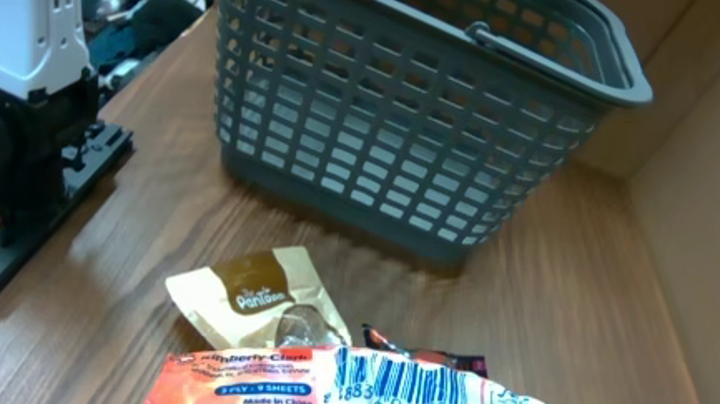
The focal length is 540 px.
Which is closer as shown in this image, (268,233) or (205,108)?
(268,233)

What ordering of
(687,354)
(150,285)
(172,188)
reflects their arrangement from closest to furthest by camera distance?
(150,285) < (172,188) < (687,354)

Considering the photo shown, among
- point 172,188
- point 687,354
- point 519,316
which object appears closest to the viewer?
point 172,188

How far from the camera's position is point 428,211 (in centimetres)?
61.5

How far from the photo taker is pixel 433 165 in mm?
555

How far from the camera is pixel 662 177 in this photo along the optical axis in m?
0.899

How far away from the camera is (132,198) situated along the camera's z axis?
22.22 inches

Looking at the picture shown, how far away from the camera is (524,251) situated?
0.736 m

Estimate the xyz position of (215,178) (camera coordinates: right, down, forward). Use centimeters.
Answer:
(-16.8, -2.6, 63.0)

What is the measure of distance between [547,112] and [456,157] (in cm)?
9.7

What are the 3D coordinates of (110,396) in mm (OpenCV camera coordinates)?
(-195, 152, 411)

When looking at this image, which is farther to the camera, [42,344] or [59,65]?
[42,344]

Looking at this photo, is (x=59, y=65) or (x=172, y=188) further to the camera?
(x=172, y=188)

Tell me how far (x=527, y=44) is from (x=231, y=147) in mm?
407

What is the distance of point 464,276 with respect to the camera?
65.6 centimetres

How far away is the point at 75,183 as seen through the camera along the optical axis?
0.518 m

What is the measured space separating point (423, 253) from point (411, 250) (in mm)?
15

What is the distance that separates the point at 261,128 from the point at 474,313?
1.040 ft

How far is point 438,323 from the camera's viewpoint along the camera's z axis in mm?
586

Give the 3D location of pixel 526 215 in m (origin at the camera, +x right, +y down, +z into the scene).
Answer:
(0.248, 0.020, 0.802)

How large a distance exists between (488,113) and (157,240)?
0.346 m

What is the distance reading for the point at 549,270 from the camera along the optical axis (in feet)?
2.377

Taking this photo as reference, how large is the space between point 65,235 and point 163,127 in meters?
0.204
